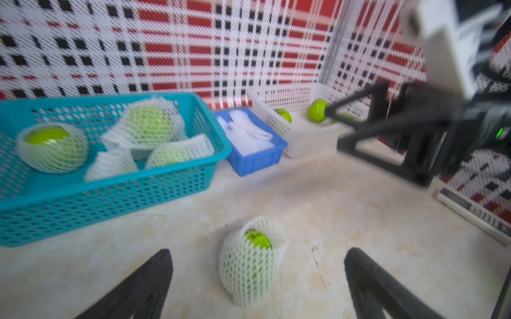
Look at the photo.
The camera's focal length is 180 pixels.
(1) Tell me whether the jaws would still fall short of the blue tray near (x=245, y=164) once pushed 0.14 m along their axis.
Solution: Yep.
(2) Estimate the straight-line distance from the gripper tips to the teal basket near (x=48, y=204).
Solution: 0.275 m.
(3) Which side of the fingers is the blue tray near (x=245, y=164) on, and how far over?
Solution: 0.026 m left.
